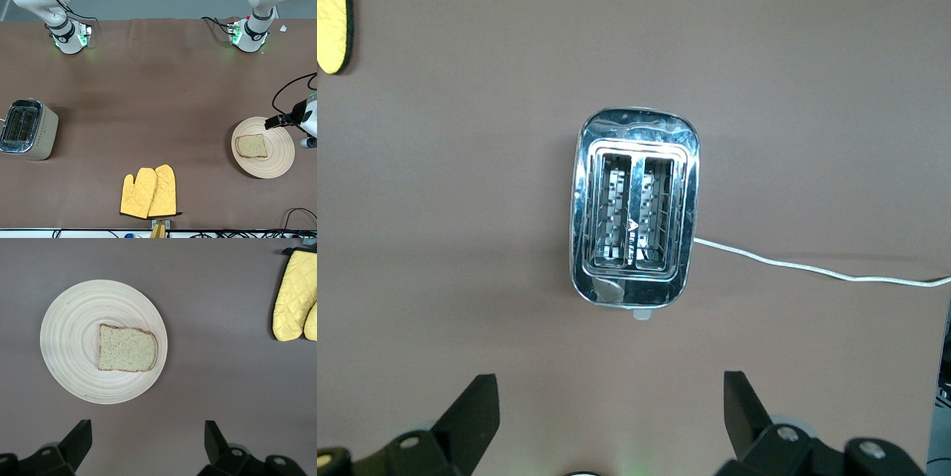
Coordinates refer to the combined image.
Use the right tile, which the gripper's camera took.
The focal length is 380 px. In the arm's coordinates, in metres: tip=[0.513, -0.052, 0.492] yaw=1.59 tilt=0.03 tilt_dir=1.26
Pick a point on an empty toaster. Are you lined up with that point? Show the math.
Empty toaster: at (634, 221)
Spot straight below the gripper: (617, 252)
Offset right in the picture ≈ 0.022 m
Offset up in the picture ≈ 0.042 m
Picture right, in the arm's axes = (cos(yaw), sin(yaw)) = (cos(1.59), sin(1.59)) = (-0.019, 1.000)
Picture up, in the arm's axes = (-sin(yaw), cos(yaw)) = (-1.000, -0.019)
Move = offset right * picture right + offset up * picture up = 0.022 * (-0.019, 1.000) + 0.042 * (-1.000, -0.019) = (-0.042, 0.021) m
New position = tip + move = (0.513, -0.052) + (-0.042, 0.021) = (0.471, -0.031) m
Length of the move = sqrt((-0.042)^2 + 0.021^2) = 0.047 m
Lined up (within 0.02 m)? 0.047 >= 0.02, so no
